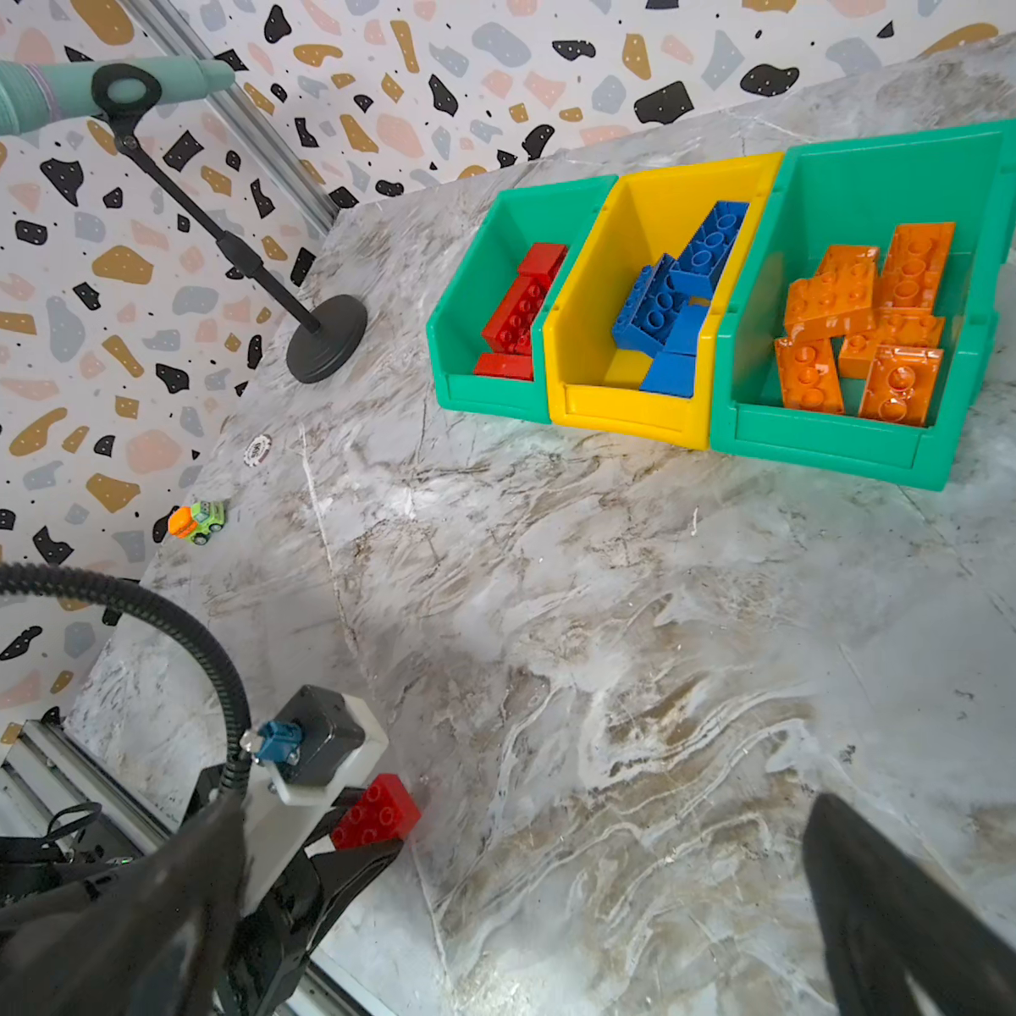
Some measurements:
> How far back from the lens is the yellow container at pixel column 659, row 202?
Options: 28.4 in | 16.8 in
16.8 in
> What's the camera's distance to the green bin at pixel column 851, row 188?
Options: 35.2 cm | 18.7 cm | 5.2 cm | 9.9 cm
35.2 cm
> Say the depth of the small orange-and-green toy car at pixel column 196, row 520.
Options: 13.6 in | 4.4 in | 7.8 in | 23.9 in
23.9 in
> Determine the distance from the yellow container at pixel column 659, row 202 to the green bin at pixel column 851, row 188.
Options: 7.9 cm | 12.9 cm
12.9 cm
